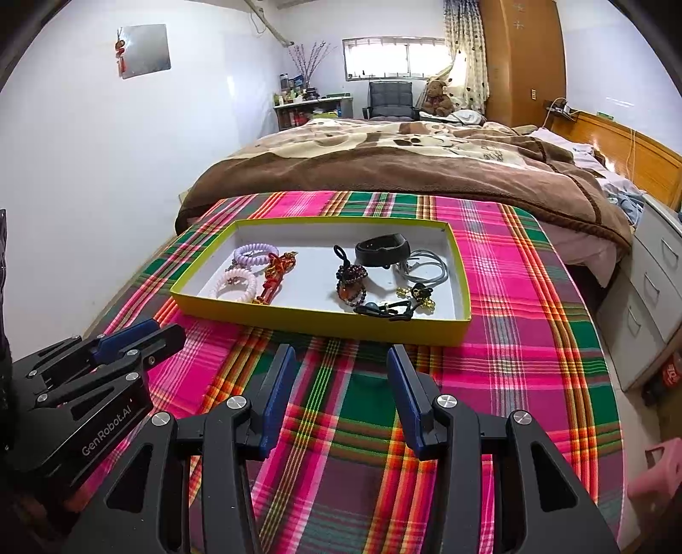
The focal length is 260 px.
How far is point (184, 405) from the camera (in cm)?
17.0
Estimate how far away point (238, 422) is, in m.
0.07
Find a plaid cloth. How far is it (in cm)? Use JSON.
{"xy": [342, 483], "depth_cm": 12.6}
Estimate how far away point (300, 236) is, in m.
0.33
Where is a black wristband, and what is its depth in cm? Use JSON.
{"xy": [384, 251], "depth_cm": 23.8}
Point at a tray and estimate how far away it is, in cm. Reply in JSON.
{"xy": [309, 289], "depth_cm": 25.9}
